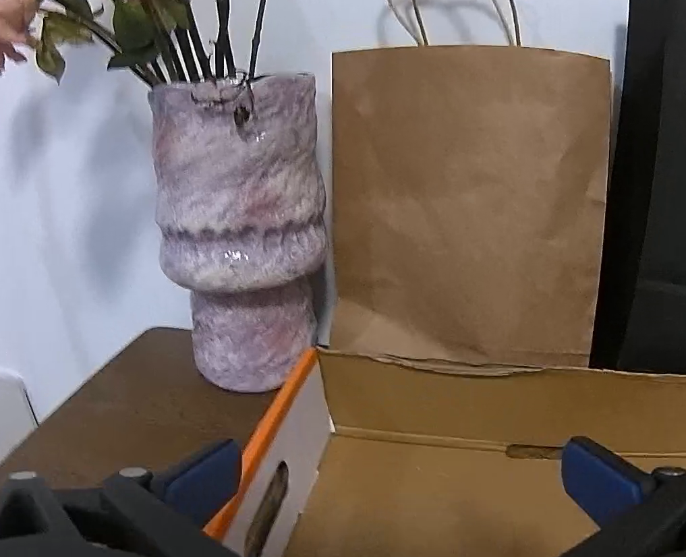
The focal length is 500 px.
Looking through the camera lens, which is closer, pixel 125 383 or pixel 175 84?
pixel 175 84

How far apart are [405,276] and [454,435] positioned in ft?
0.403

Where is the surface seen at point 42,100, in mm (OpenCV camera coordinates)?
(-360, -214, 495)

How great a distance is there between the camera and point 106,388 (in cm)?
40.8

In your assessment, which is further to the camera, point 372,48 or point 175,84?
point 372,48

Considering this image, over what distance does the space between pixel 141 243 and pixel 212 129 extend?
0.833 ft

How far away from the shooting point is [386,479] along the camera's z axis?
30.1 centimetres

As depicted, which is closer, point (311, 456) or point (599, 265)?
point (311, 456)

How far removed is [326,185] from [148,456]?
0.822 feet

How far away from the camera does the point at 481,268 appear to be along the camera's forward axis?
34.7 cm

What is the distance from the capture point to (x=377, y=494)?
0.290 metres

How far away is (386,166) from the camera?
1.195 ft

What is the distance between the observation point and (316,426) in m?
0.315

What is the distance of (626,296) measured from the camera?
294 millimetres

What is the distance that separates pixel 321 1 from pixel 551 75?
20.1 centimetres

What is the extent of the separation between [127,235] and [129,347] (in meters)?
0.127

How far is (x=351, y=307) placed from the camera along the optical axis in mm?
413

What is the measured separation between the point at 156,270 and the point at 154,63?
0.248m

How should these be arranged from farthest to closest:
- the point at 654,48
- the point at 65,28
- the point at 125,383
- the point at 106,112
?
the point at 106,112 > the point at 125,383 > the point at 65,28 > the point at 654,48

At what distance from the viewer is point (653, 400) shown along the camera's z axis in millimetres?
280

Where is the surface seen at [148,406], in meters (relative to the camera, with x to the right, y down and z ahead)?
(-0.162, 0.101, 0.382)

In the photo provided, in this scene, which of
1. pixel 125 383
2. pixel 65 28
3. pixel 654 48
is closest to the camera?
pixel 654 48

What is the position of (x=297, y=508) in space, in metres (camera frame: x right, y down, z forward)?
(-0.029, 0.133, 0.273)
